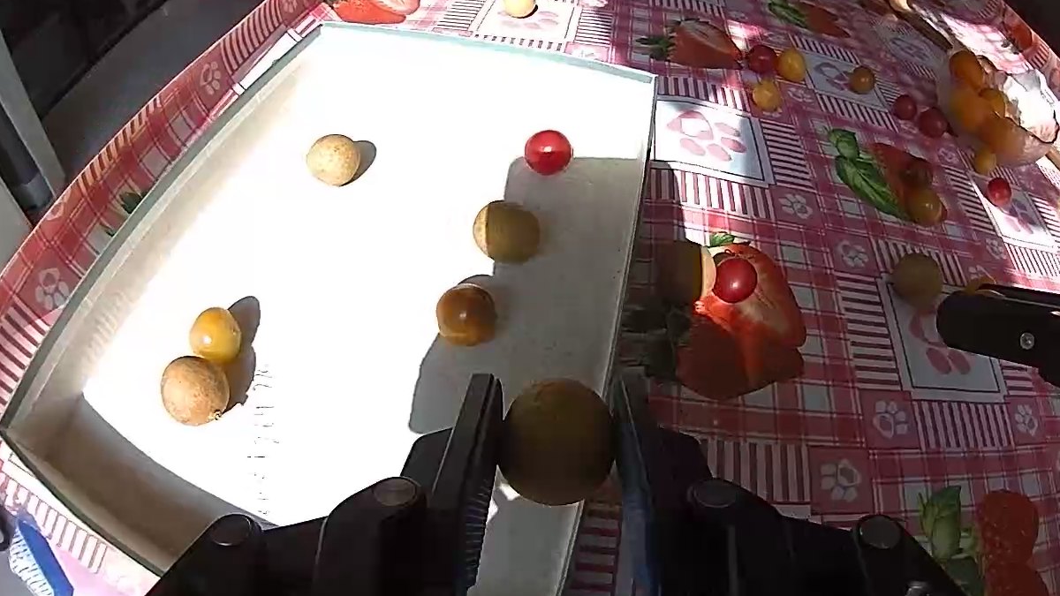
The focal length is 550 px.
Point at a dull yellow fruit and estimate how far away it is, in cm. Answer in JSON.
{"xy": [504, 230], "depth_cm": 21.1}
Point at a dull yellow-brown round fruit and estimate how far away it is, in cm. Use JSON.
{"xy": [558, 433], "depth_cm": 10.4}
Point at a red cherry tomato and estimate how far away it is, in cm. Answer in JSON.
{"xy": [548, 150], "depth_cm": 25.3}
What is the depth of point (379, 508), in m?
0.07
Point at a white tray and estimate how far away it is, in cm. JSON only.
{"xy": [347, 273], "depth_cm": 21.5}
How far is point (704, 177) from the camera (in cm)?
27.8
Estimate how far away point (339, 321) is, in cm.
20.0
